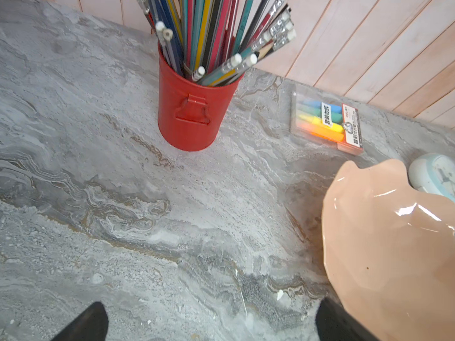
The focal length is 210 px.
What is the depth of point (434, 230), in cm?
32.5
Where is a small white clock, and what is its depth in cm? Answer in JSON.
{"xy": [437, 176], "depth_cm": 38.7}
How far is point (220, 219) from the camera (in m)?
0.288
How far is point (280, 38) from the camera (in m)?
0.180
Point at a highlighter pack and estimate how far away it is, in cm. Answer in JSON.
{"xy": [324, 122], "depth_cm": 37.7}
